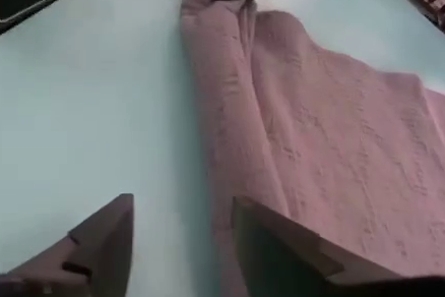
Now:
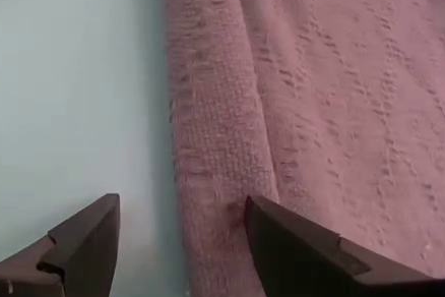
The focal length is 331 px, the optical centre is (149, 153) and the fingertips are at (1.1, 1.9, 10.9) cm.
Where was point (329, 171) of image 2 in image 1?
[324, 229]
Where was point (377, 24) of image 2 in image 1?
[352, 108]
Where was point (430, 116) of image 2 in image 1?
[398, 184]
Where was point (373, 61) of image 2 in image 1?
[351, 138]
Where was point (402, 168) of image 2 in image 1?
[380, 228]
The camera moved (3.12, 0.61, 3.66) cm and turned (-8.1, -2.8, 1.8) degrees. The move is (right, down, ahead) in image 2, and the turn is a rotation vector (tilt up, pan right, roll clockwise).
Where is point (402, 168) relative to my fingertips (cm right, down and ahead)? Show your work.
Match in image 1: (380, 228)
Lens distortion: small
Without the rotation = (380, 228) rotated by (8.1, 2.8, -1.8) degrees = (401, 174)
Parallax in y = 174 - 168 = 6 px, too small to triangulate
Depth ≈ 15.9 cm
Right of the camera = (x - centre x) * depth / focal length = (402 - 149) * 15.9 / 331 = 12.2 cm
Down from the camera = (y - centre y) * depth / focal length = (168 - 153) * 15.9 / 331 = 0.7 cm
Offset = (right, down, depth) - fingertips = (12.2, 0.7, 15.9) - (1.1, 1.9, 10.9) = (11.1, -1.2, 5.0) cm
Would the fingertips close on that exact spot? no
